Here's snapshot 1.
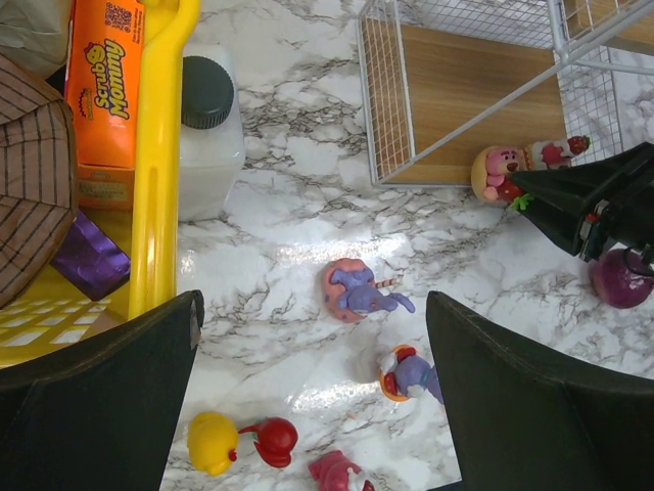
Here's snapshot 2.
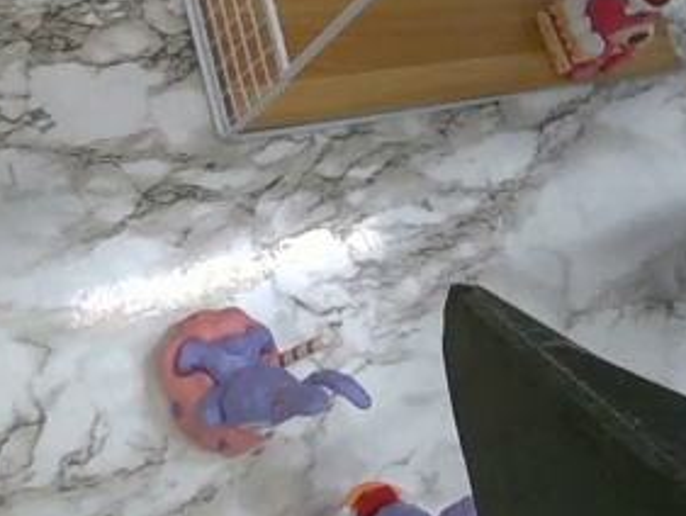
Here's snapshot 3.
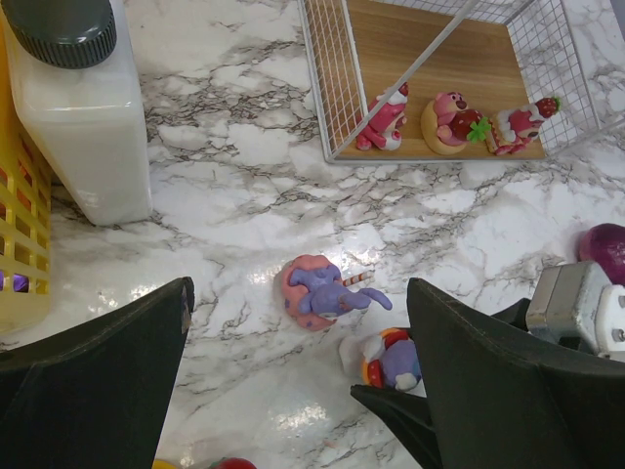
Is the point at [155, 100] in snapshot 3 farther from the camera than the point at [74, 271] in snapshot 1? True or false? true
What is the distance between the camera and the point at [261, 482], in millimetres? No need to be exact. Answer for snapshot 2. 437
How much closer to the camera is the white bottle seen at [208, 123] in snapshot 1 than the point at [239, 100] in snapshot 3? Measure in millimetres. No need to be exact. 141
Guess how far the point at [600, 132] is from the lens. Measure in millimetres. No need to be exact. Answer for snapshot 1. 581
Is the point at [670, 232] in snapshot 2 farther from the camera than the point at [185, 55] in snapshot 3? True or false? true
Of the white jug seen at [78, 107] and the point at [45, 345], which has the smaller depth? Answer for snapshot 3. point at [45, 345]
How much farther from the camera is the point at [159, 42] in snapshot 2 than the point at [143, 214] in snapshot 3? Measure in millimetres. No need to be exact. 168
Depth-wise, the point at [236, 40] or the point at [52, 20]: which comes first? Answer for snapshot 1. point at [52, 20]
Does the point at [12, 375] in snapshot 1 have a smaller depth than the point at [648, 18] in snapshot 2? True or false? true
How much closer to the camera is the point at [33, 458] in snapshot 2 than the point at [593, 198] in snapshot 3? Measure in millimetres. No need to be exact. 114
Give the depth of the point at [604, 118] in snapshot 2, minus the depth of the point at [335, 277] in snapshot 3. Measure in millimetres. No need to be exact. 250
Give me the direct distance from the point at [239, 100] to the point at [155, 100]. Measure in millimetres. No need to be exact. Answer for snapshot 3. 74
